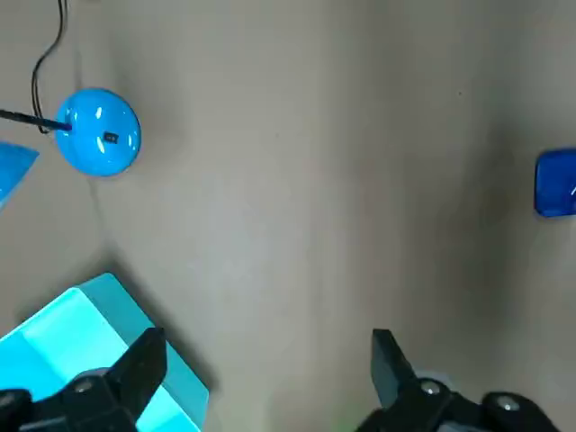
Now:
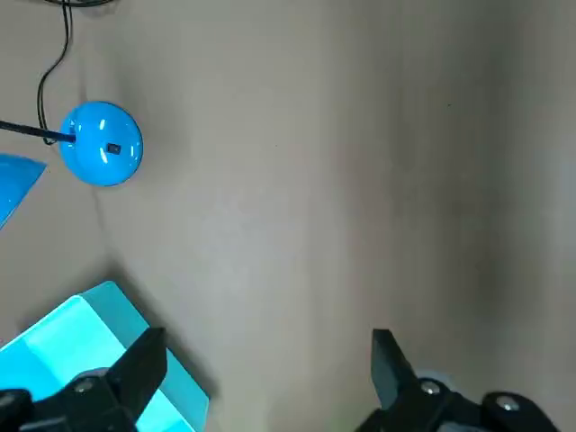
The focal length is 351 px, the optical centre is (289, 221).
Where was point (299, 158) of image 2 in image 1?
[301, 149]
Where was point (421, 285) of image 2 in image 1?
[424, 278]
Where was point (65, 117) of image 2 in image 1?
[60, 105]
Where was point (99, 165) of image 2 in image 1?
[96, 154]
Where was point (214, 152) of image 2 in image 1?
[214, 142]
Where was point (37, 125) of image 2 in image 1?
[31, 113]
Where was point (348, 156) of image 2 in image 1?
[351, 146]
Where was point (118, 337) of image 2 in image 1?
[117, 331]
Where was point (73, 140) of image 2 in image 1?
[69, 129]
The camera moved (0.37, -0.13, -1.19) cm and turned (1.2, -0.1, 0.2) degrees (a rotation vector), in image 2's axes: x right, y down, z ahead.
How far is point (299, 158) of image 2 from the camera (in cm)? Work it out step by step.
Match in image 1: (301, 149)
Lens distortion: small
With the camera's turn undone = (301, 149) rotated by (-1.2, 0.1, -0.2) degrees = (301, 157)
Parallax in x = 301 − 299 = 2 px, too small to triangulate
Estimated depth ≈ 59.5 cm
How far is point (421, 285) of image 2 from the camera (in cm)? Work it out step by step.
Match in image 1: (424, 278)
Lens distortion: small
With the camera's turn undone = (424, 278) rotated by (-1.2, 0.1, -0.2) degrees = (425, 285)
Parallax in x = 425 − 421 = 4 px, too small to triangulate
Estimated depth ≈ 62.5 cm
